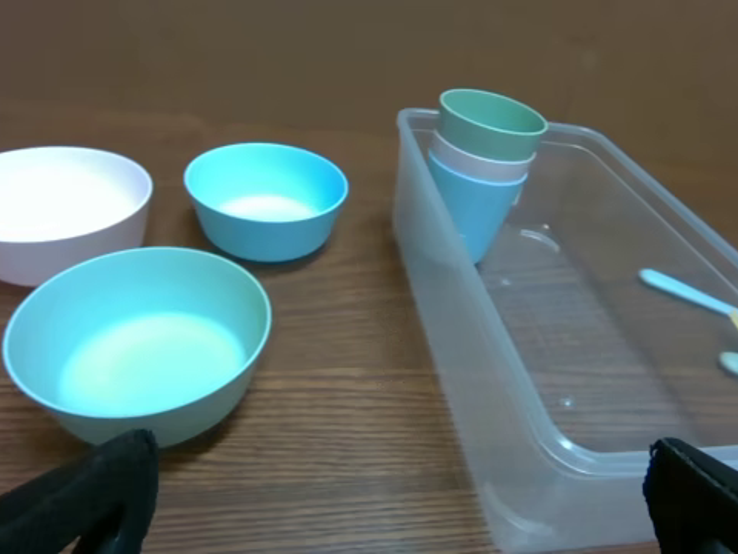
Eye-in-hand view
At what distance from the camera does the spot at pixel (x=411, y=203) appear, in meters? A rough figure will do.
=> 0.35
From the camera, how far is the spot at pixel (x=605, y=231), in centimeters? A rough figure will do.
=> 40
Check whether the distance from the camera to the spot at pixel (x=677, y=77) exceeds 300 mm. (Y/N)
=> Y.
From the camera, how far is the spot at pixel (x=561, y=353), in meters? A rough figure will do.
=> 0.35
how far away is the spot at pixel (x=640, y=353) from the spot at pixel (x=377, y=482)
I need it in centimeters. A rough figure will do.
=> 23
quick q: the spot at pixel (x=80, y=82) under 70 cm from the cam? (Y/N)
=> Y.
